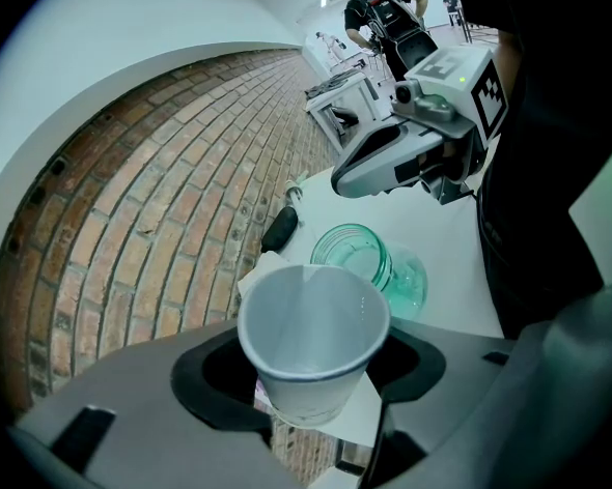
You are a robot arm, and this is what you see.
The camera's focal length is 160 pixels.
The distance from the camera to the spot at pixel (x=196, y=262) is 14.2 inches.
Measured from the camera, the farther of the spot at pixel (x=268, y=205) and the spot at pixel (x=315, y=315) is the spot at pixel (x=268, y=205).
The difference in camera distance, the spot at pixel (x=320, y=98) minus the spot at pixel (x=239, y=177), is 24.5 inches.
